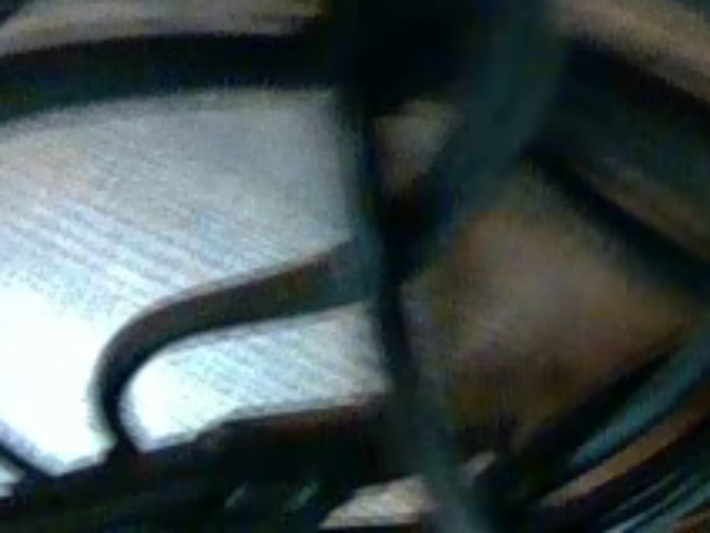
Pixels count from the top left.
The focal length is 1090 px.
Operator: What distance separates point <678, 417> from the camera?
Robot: about 11.7 cm
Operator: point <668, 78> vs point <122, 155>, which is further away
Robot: point <122, 155>
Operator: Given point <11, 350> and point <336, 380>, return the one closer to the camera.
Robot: point <336, 380>
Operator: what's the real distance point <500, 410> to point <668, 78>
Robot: about 4.3 cm
